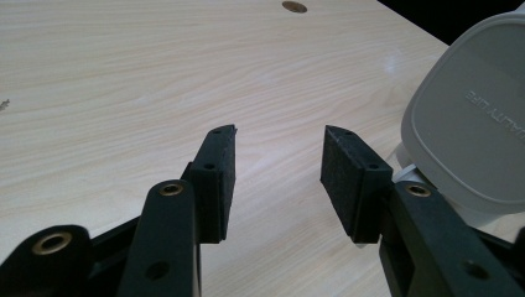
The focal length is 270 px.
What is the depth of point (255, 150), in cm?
26.6
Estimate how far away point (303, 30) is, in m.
0.451
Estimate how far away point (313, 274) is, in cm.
20.1
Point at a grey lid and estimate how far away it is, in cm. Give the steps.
Position in the image: (463, 120)
Edge pixels: (463, 35), (463, 206)
Size in pixels = 206 − 35 = 171 px
Actual size ≈ 8.4 cm
Distance = focal length × actual size ÷ size in pixels = 270 × 8.4 ÷ 171 = 13.3 cm
